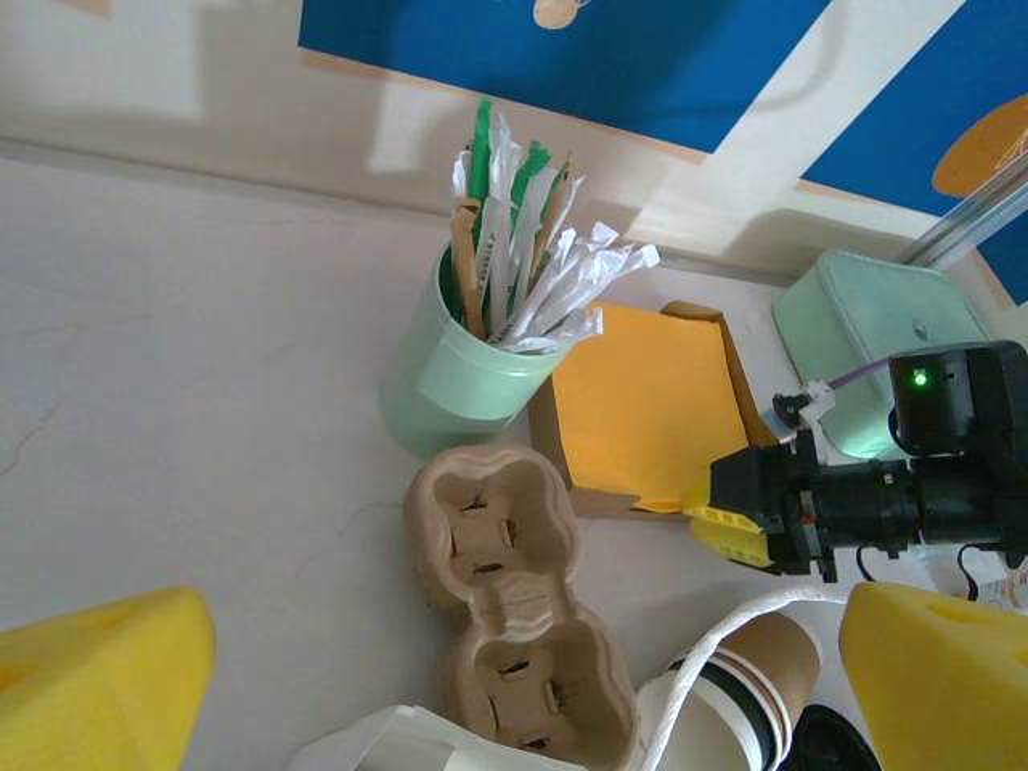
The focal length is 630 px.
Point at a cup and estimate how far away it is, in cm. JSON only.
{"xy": [455, 389], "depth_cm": 41.5}
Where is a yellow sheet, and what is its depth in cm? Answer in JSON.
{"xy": [648, 410], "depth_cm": 55.6}
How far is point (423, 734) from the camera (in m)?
0.17
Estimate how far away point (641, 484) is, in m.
0.51
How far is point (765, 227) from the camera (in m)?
0.78
